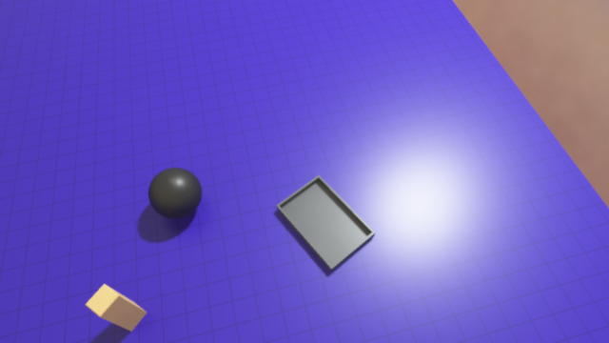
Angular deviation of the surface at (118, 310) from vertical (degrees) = 0°
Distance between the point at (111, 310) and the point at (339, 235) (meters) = 0.230 m
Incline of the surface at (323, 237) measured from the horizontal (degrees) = 0°
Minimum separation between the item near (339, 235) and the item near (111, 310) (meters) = 0.170 m
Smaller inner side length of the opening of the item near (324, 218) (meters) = 0.059 m
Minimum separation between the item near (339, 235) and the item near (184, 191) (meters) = 0.084 m
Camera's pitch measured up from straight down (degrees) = 32°
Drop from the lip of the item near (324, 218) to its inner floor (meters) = 0.008 m
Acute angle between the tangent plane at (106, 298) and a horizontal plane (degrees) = 1°
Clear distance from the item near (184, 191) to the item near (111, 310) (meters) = 0.087 m
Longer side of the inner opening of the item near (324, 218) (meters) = 0.090 m
